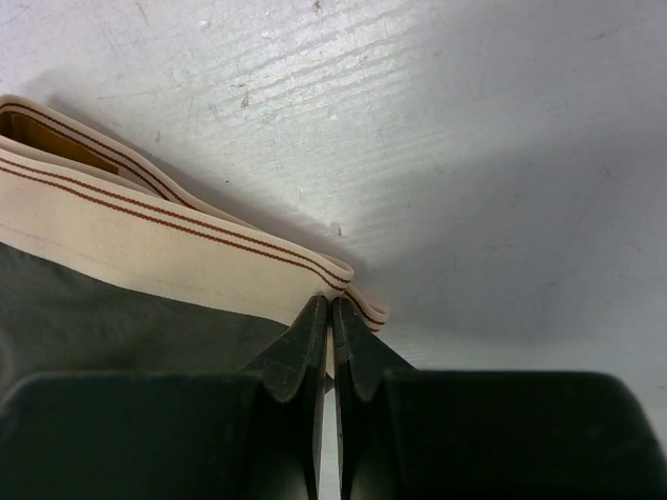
> Point to the red-striped beige waistband, then give the depth in cm.
(186, 244), 14.9 cm
> Give me the depth of point (329, 48). I need it in cm. Digits only.
12.1
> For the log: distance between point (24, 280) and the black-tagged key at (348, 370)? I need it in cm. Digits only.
not visible
